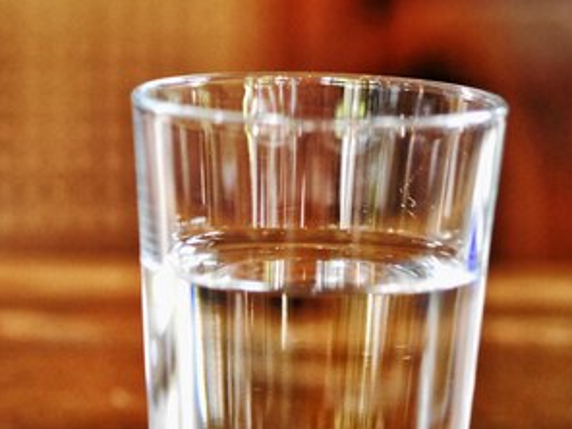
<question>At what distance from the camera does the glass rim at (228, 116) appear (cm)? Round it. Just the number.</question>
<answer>45</answer>
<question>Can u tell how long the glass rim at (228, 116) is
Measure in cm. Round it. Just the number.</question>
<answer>8</answer>
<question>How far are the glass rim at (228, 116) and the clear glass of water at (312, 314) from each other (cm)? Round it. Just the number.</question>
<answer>4</answer>
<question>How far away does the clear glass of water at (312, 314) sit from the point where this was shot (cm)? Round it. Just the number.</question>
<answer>45</answer>
